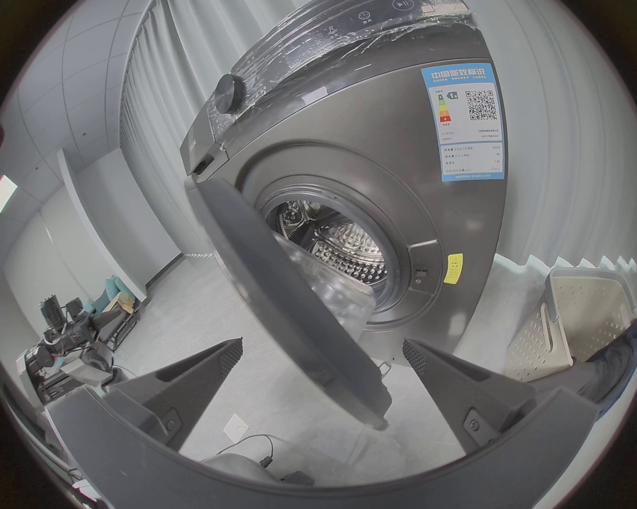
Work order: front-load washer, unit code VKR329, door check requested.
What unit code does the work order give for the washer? VKR329
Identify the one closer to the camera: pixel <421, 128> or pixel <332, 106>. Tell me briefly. Out of pixel <421, 128> and pixel <332, 106>, closest to the camera is pixel <421, 128>.
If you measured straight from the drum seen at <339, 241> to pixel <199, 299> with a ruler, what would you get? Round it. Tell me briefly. The vector from the drum seen at <339, 241> to pixel <199, 299> has a length of 1.50 metres.
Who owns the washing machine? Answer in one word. Unknown
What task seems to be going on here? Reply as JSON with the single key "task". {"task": "opening or closing the washing machine door"}
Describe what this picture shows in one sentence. A fisheye view past two dark gripper jaws shows a grey front-loading washing machine with its round door open, a light-coloured basket to the right, and white curtains behind.
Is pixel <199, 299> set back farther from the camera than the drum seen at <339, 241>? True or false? true
